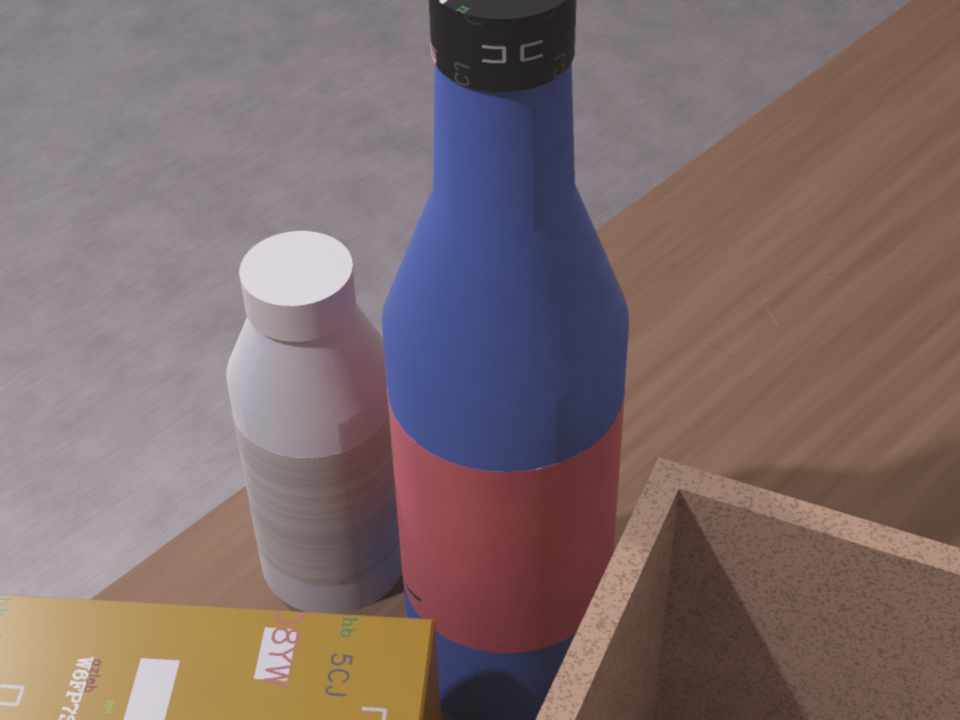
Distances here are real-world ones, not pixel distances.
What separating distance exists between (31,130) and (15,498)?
1.907 feet

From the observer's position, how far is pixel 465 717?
1.494ft

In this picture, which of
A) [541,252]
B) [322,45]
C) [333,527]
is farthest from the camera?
[322,45]

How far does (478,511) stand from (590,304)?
63mm

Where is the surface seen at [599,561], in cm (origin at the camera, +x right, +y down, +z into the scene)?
(3.2, 5.4, 42.0)

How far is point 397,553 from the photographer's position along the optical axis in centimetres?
48.7

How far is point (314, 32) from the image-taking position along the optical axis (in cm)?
200.4

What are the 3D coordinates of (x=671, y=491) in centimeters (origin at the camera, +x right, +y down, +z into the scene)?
(4.4, 3.0, 36.3)

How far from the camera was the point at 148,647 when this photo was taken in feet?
1.31

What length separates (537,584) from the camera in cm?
40.7

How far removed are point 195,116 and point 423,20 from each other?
336mm

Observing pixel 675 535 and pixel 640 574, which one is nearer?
pixel 640 574

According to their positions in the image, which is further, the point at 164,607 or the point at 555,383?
the point at 164,607

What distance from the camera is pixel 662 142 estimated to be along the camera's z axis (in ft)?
6.00

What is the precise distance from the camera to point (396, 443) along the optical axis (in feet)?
1.29

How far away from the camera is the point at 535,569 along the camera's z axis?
40.3 cm
